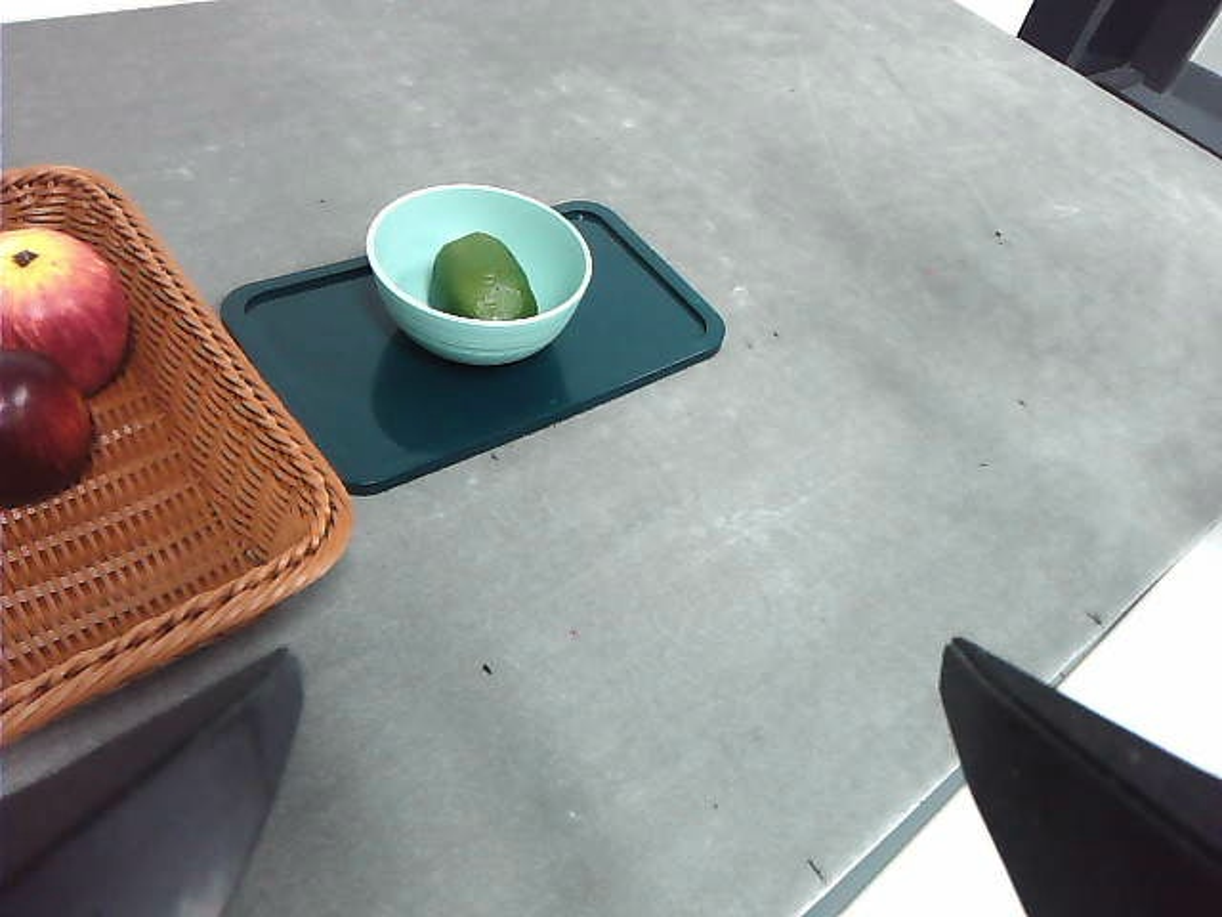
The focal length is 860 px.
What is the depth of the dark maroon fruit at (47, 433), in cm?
36.9
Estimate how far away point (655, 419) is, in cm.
50.1
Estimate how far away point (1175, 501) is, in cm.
53.4
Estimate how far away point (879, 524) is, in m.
0.48
